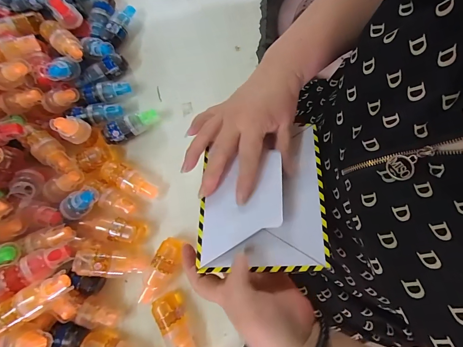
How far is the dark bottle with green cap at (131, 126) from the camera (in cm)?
41.4
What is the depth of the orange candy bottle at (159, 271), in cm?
36.4
